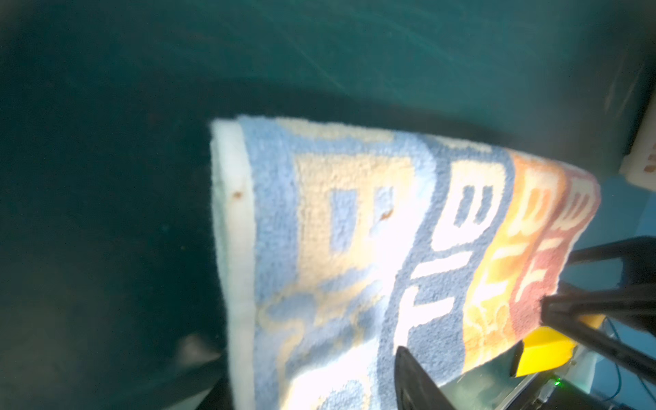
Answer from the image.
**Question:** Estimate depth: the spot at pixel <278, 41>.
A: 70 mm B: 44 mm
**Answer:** A

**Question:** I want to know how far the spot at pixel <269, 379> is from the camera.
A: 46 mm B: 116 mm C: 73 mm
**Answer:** C

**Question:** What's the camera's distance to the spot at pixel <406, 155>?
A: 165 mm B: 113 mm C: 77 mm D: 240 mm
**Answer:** C

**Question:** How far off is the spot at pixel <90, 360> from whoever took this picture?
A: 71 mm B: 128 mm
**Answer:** A

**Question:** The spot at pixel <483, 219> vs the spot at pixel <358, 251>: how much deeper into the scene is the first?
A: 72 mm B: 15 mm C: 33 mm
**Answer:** C

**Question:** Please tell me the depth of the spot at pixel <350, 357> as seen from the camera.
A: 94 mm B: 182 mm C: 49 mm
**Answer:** A

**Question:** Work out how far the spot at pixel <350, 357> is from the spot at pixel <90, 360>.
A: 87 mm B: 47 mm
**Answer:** A

